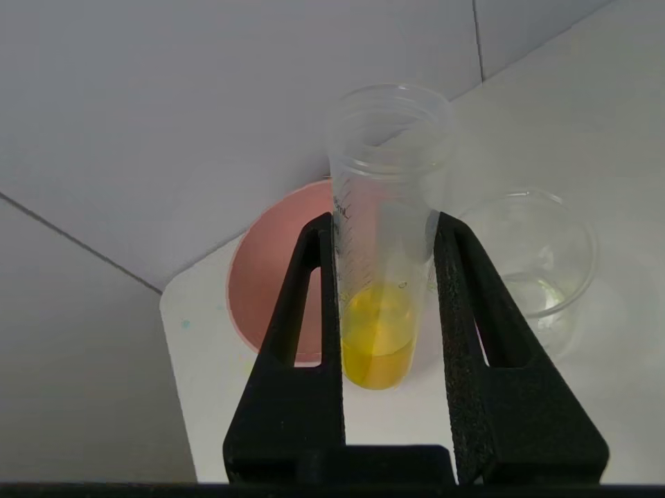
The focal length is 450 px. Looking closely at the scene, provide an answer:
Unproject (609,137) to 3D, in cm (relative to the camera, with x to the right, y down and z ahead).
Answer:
(23.6, -9.5, 36.9)

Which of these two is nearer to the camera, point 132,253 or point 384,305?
point 384,305

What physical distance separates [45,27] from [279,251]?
217 millimetres

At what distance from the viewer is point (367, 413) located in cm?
33.8

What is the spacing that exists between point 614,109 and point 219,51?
33.4cm

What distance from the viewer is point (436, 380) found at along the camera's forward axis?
33.0cm

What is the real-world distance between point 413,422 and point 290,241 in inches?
6.86

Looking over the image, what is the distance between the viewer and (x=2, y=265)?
0.376 m

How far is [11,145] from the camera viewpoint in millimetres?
310

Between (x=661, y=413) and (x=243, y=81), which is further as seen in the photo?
(x=243, y=81)

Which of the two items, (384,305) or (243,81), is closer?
(384,305)

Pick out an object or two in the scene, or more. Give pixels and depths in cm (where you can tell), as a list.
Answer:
- beaker [533,256]
- tube [381,277]: 12.0 cm

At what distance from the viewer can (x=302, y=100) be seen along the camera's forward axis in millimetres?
379

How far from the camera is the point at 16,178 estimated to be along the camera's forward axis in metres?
0.328

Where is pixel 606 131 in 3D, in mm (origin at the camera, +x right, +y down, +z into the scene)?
(235, -101, 373)

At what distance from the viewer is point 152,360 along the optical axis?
56.1 centimetres

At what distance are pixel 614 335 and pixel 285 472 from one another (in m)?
0.309

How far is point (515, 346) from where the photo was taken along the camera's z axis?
0.082 meters
